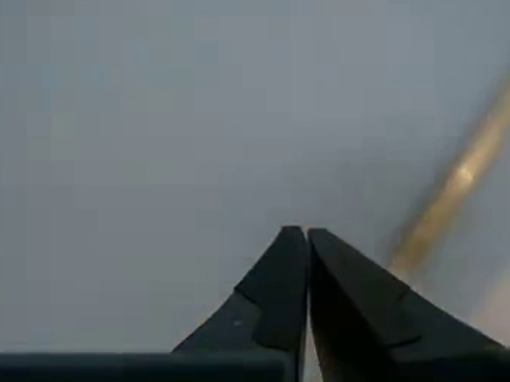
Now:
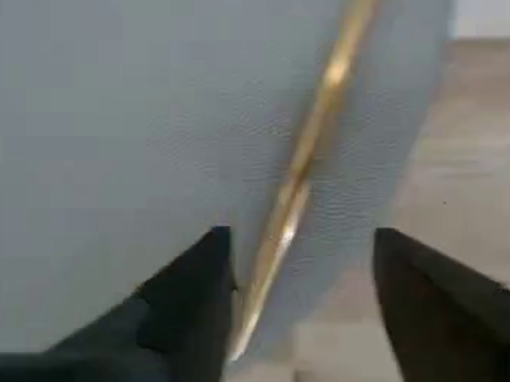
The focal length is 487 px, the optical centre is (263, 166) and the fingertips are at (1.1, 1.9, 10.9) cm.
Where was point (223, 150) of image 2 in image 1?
[344, 220]
